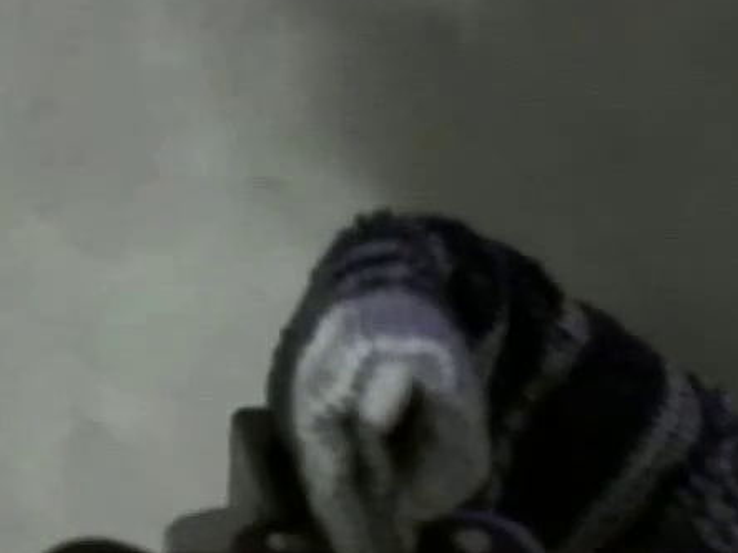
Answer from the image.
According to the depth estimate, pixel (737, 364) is 10.9 inches from the camera.
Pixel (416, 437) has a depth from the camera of 6.0 inches.
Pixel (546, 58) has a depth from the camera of 11.6 inches.
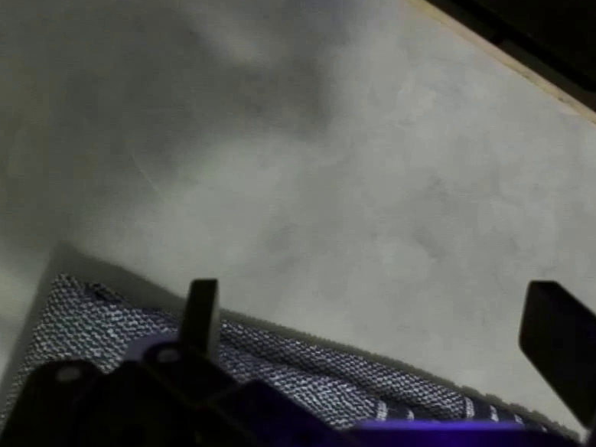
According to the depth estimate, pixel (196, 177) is 13.2 inches from the camera.
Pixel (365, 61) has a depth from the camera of 14.8 inches.
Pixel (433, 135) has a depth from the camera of 15.3 inches.
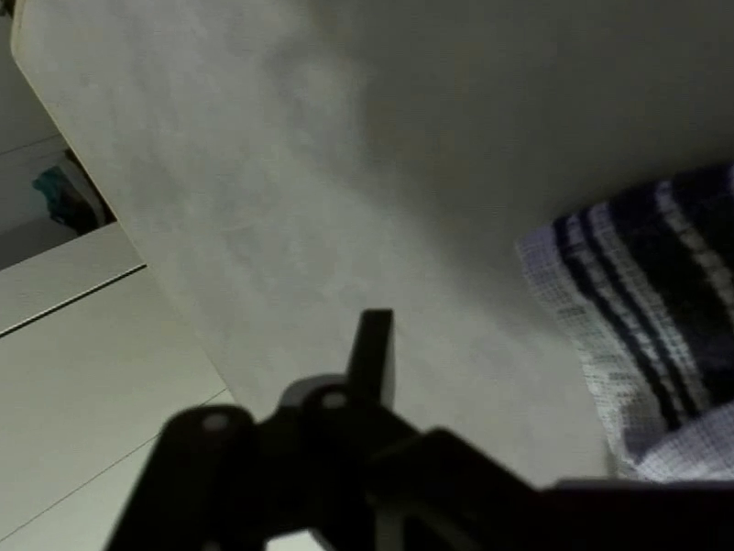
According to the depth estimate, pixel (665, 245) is 6.5 inches from the camera.
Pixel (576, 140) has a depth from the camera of 7.4 inches.
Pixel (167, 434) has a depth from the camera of 4.3 inches.
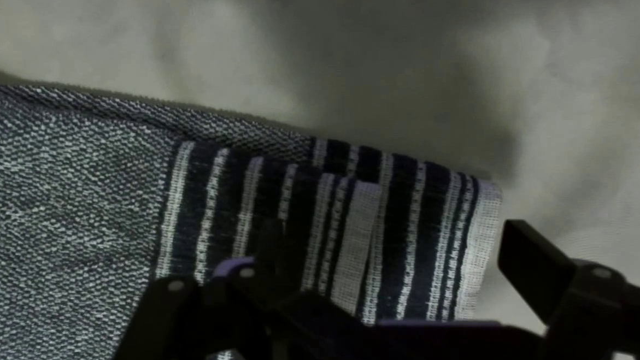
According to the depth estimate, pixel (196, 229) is 8.4 inches from the camera.
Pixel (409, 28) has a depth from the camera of 10.0 inches.
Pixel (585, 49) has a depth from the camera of 10.0 inches.
